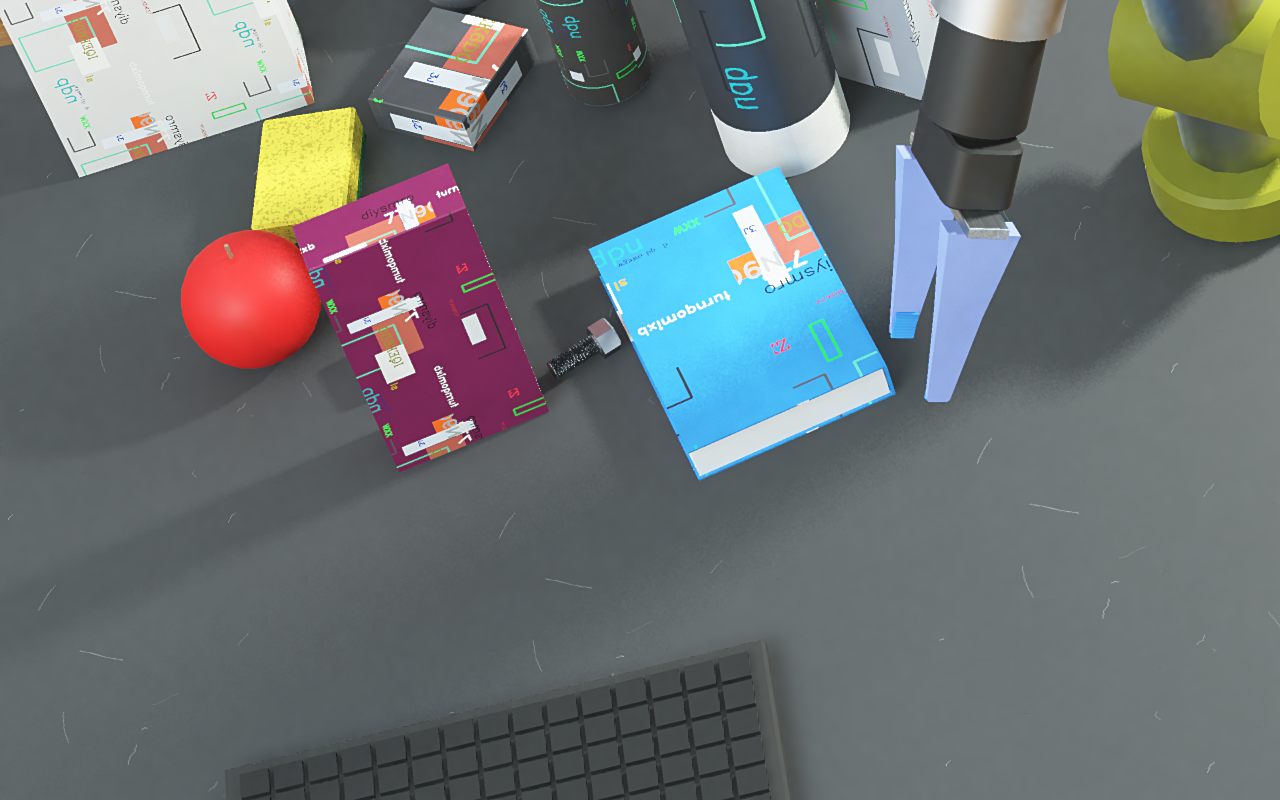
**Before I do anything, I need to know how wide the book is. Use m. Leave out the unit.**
0.12

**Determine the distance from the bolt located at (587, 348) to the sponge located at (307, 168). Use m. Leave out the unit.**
0.24

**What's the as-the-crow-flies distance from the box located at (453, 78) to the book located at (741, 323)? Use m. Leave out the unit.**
0.29

